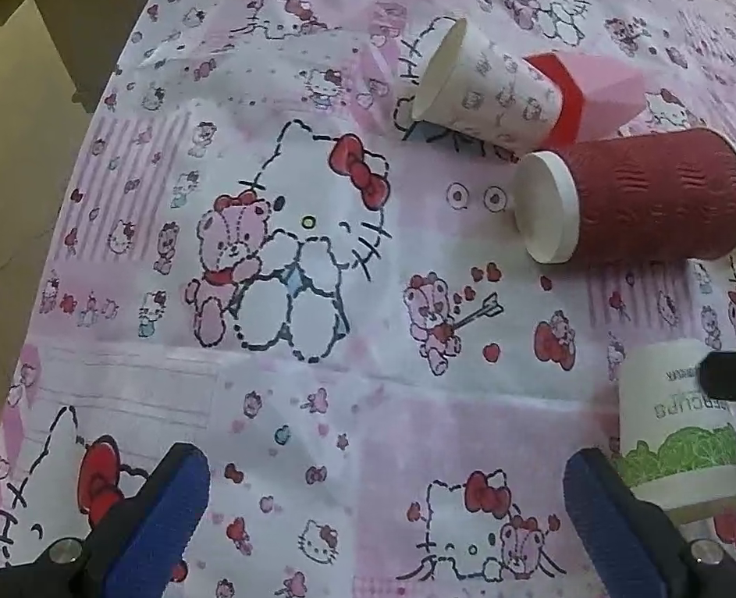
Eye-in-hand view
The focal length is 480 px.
Q1. In terms of depth, which comes first from the camera: the spot at pixel (665, 270) or the spot at pixel (3, 316)?
A1. the spot at pixel (665, 270)

Q2. In terms of depth, which comes first from the camera: the spot at pixel (67, 287) or the spot at pixel (322, 577)?
A2. the spot at pixel (322, 577)

Q3. Depth to the spot at pixel (102, 141), please.
A3. about 26.8 centimeters

Q4. what depth is the spot at pixel (609, 371) at
A4. about 23.5 centimeters

